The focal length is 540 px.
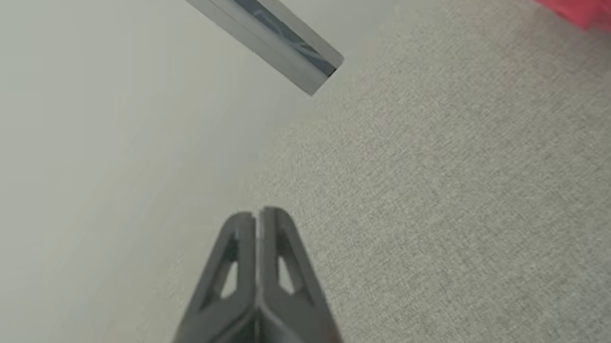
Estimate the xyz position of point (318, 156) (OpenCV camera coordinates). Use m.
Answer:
(0.009, -0.010, 0.360)

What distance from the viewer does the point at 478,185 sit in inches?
9.10

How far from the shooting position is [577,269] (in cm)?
18.2

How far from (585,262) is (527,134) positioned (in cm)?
6.2

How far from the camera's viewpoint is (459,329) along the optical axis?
201 millimetres

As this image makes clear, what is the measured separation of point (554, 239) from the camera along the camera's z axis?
0.193m

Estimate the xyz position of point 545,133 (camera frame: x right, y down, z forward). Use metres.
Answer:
(0.093, -0.015, 0.219)

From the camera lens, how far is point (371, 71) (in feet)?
1.225

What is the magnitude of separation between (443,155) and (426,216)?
1.28 inches

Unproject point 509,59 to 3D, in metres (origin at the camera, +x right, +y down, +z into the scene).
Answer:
(0.095, -0.053, 0.260)

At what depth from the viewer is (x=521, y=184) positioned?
0.214 metres

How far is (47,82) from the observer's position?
615 mm

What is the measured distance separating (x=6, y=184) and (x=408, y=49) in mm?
577

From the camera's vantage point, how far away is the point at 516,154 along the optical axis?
0.225 meters

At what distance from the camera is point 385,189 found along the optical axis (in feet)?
0.915
